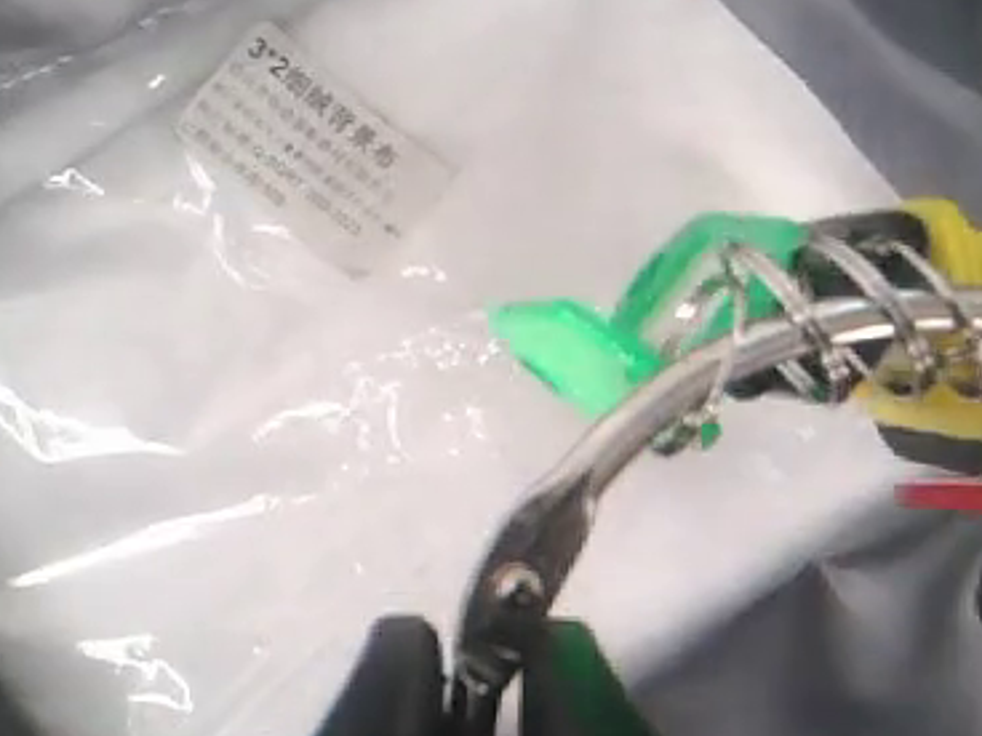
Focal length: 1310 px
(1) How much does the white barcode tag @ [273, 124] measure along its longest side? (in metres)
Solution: 0.050 metres or so.
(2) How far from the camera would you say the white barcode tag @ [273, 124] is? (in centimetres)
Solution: Maybe 27.0 centimetres.
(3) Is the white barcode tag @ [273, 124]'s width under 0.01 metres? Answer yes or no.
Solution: No
